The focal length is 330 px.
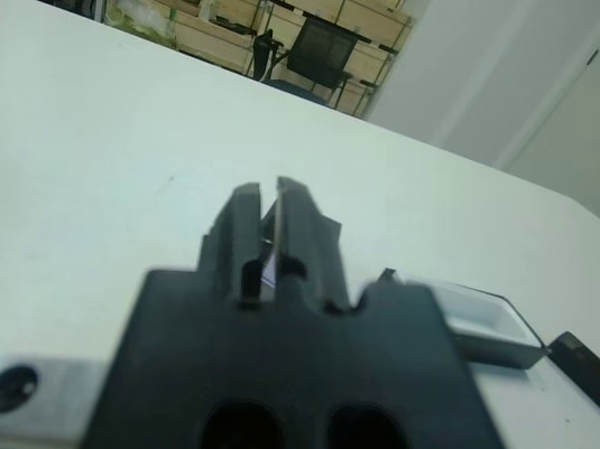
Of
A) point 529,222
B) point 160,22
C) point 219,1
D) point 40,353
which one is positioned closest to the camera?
point 40,353

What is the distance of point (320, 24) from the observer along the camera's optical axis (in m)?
2.752

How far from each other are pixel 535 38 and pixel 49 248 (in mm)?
3853

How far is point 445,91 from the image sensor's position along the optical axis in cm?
318.8

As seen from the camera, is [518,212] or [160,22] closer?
[518,212]

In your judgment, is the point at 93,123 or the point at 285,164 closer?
the point at 93,123

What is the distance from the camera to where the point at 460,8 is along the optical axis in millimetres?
2862

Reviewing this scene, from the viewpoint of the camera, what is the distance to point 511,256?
0.412 metres

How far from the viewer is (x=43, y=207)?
18.3 centimetres

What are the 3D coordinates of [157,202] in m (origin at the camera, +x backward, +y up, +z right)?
(-0.230, 0.016, -0.103)

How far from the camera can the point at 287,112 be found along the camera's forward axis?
1.851 feet

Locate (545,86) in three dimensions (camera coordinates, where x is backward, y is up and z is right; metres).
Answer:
(-3.112, 1.242, 2.200)

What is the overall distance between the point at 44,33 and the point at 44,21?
66 millimetres

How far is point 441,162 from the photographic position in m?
0.683

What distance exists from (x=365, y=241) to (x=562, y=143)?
3.612 m

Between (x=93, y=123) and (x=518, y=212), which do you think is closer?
(x=93, y=123)

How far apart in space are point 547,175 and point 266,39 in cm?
272.2

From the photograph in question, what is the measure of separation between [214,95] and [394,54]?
331.6cm

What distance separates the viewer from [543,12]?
111.71 inches

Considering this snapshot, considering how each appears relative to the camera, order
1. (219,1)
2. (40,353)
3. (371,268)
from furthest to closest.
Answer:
1. (219,1)
2. (371,268)
3. (40,353)

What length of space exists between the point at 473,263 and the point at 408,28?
11.189 ft

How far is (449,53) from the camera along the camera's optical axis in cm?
303.1

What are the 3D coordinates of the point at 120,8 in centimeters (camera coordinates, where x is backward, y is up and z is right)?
(-245.1, 172.1, -141.9)
